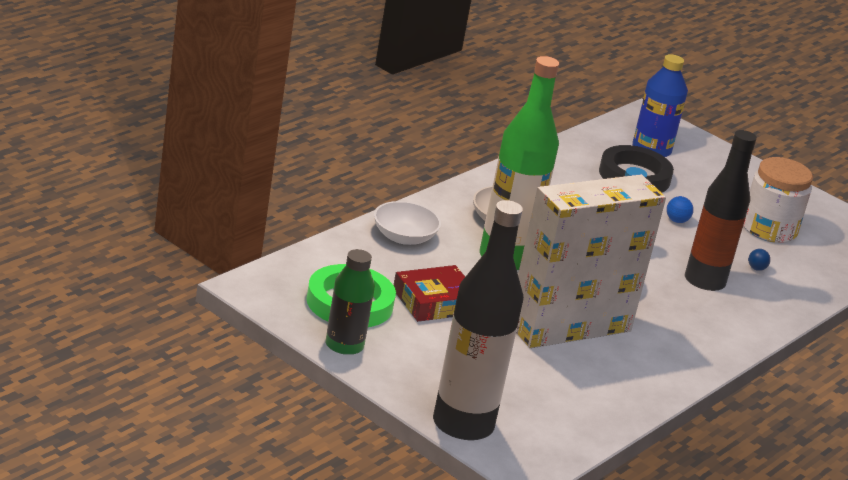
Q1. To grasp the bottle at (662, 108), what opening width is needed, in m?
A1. 0.06 m

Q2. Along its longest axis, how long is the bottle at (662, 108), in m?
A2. 0.15 m

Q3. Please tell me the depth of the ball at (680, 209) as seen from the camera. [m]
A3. 2.75 m

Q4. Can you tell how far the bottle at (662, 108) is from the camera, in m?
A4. 2.91 m

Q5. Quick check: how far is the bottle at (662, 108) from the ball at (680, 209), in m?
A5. 0.22 m

